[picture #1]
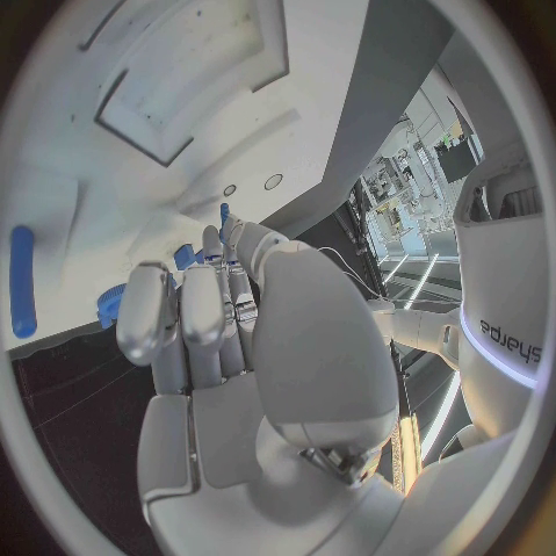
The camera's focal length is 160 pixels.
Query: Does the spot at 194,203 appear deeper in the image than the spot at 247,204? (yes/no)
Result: no
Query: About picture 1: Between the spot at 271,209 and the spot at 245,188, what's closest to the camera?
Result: the spot at 245,188
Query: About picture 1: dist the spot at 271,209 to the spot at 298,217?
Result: about 18.2 cm
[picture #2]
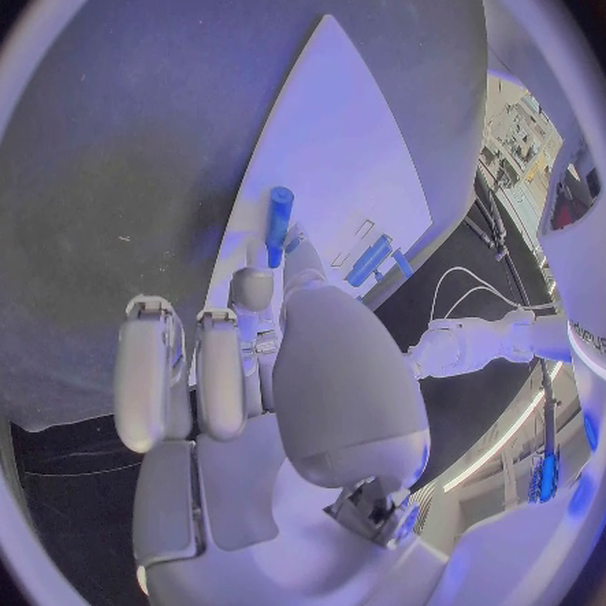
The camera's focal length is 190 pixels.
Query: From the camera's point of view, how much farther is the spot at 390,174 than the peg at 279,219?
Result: about 4.1 cm
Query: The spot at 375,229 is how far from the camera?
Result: about 17.5 cm
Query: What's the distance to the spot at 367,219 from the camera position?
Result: about 16.5 cm
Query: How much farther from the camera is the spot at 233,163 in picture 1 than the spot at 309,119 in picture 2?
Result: 2.3 cm
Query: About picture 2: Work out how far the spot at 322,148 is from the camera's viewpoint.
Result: about 9.6 cm
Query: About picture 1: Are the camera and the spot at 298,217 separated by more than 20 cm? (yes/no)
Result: yes
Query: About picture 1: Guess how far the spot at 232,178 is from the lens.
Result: about 11.5 cm
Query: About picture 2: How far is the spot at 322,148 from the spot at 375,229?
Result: about 10.2 cm
